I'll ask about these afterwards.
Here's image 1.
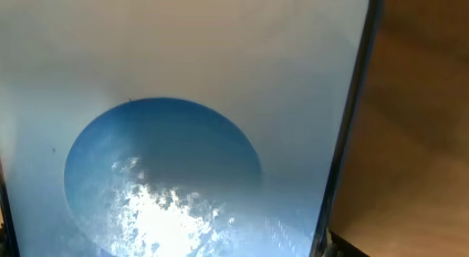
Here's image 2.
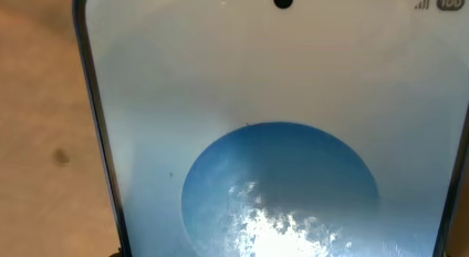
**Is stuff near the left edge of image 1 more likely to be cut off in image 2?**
No.

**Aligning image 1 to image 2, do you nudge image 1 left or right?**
Right.

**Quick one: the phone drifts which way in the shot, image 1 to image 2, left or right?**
Right.

